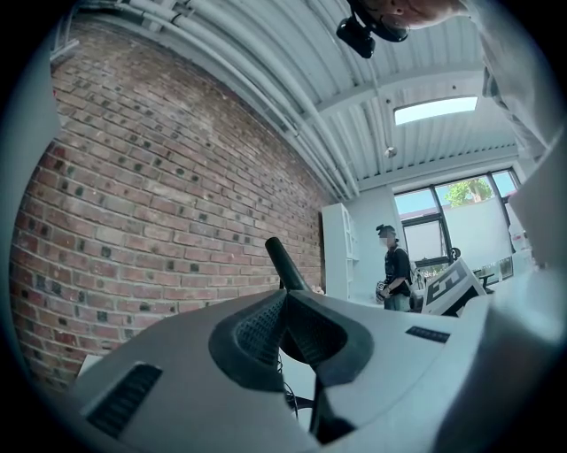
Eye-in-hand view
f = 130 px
Operator: Along the viewing direction, how far away is pixel <359, 201>?
A) 266 centimeters B) 528 centimeters
Robot: A
Operator: Tell me how far it is between pixel <353, 139> and pixel <374, 143>.
A) 74 centimeters B) 20 centimeters C) 39 centimeters
Robot: C
Operator: Who is nearer to the camera, pixel <399, 172> or pixel <374, 143>?
A) pixel <399, 172> B) pixel <374, 143>
Robot: B
Operator: With pixel <353, 139> as zero, what's the depth of pixel <363, 173>?
A) 42 centimeters B) 236 centimeters C) 132 centimeters D) 74 centimeters
Robot: D
Operator: From the camera, how far is pixel <275, 143>?
A) 121 centimeters B) 27 centimeters C) 57 centimeters
Robot: A
Operator: Is pixel <342, 234> out past 74 centimeters from the camera?
A) Yes B) No
Robot: A
